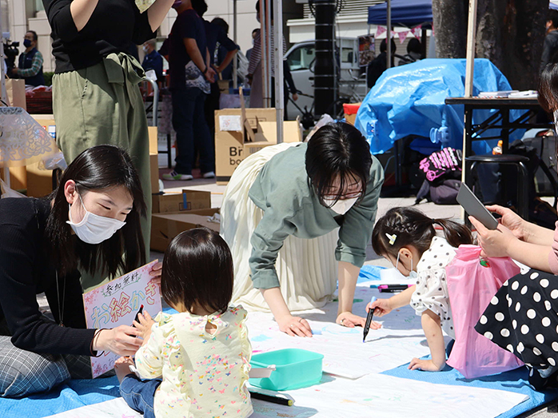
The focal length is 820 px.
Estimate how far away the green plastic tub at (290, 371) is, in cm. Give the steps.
Edges: (250, 364), (322, 364)
True size: about 24.9 cm
Size in the image = 322 - 250 = 72 px
Depth = focal length * true size / size in the image = 820 * 24.9 / 72 = 283.6 cm
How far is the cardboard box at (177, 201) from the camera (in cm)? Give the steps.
Edges: (152, 203), (210, 197)
True size: about 40.4 cm
Size in the image = sqrt((210 - 152)^2 + (203 - 197)^2) = 58 px
Depth = focal length * true size / size in the image = 820 * 40.4 / 58 = 571.2 cm
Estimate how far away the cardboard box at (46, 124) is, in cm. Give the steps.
Edges: (31, 114), (54, 138)
True size: about 24.6 cm
Size in the image = sqrt((54 - 31)^2 + (138 - 114)^2) = 33 px
Depth = focal length * true size / size in the image = 820 * 24.6 / 33 = 611.3 cm
